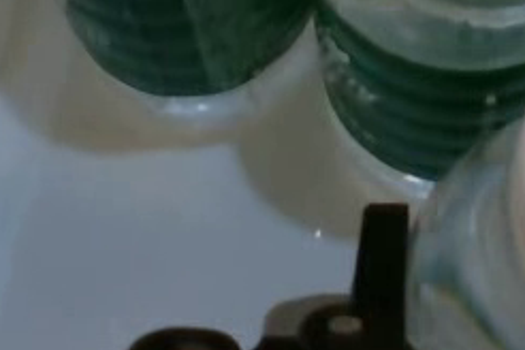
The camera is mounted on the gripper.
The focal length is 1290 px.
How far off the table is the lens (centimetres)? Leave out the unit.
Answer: 30.6
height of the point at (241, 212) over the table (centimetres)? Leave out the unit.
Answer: 0.0
